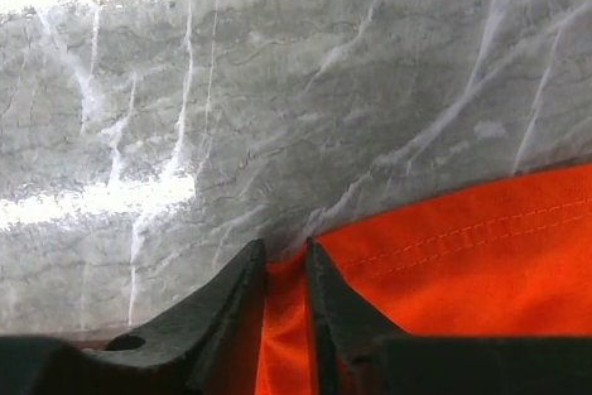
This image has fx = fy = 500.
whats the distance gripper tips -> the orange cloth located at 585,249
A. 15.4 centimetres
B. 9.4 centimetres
B
